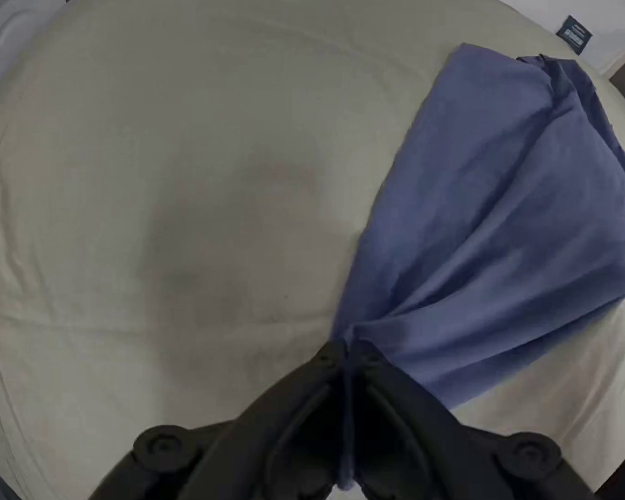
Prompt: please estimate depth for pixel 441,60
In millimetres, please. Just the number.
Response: 191

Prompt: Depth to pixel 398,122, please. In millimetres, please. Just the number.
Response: 164

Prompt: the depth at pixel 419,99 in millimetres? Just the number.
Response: 171

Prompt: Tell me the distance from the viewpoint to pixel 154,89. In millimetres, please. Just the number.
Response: 158

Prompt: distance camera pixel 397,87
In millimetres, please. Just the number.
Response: 171

